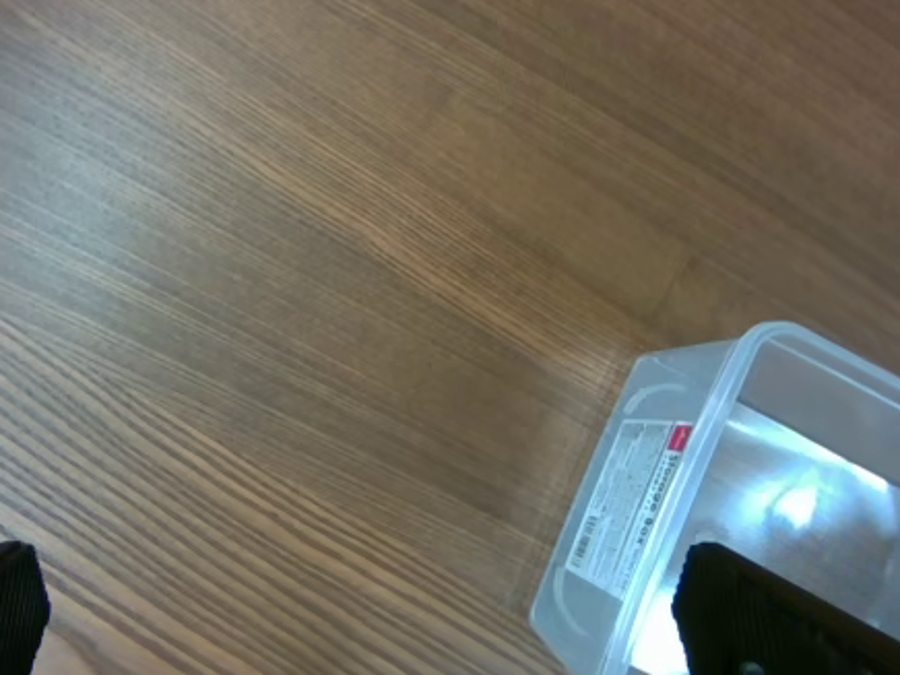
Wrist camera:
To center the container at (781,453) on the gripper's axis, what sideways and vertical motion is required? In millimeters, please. right: 236 mm; down: 153 mm
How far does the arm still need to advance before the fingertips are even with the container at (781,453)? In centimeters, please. 24.1 cm
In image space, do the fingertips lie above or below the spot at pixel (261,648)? above
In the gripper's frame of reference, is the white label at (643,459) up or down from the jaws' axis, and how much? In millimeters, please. down: 110 mm
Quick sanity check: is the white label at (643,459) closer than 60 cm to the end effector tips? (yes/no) yes
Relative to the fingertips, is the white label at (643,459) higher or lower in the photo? higher
